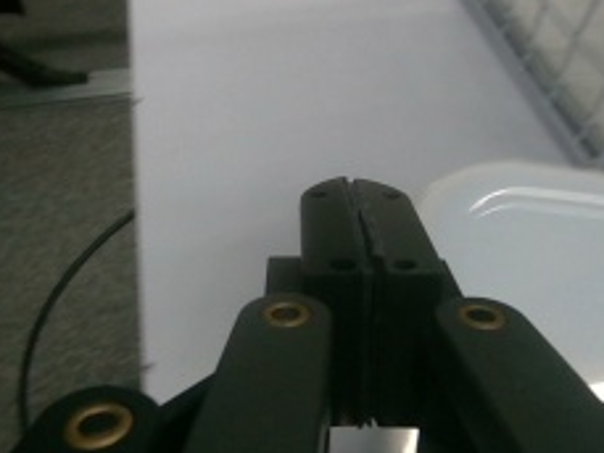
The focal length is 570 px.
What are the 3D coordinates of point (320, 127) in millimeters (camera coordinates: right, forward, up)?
(8, 241, 41)

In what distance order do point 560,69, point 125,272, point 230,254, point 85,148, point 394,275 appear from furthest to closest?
point 85,148 > point 125,272 > point 560,69 > point 230,254 > point 394,275

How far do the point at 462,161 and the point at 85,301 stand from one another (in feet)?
2.75

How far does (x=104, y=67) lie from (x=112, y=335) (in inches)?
27.13

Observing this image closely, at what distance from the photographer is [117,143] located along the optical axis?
117.0 centimetres

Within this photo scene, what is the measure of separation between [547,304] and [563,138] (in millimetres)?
86

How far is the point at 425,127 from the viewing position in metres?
0.24

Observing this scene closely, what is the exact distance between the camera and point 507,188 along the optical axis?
223 millimetres

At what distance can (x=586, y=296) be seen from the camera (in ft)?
0.63

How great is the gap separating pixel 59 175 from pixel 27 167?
69 millimetres

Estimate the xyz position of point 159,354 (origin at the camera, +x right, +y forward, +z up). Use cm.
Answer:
(-4.4, 17.6, -4.0)

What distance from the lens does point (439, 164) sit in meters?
0.23

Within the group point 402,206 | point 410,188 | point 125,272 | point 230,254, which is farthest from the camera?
point 125,272

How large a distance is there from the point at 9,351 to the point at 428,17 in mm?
843

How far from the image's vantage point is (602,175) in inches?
8.89

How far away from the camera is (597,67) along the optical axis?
0.817 ft

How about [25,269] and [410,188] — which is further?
[25,269]

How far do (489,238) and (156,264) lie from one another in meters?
0.12

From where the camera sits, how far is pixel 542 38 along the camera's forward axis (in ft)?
0.86

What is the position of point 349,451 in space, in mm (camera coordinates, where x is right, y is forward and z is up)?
(13, 158, -63)

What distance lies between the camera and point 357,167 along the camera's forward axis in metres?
0.23

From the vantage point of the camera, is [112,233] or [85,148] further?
[85,148]

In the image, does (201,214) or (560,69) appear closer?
(201,214)
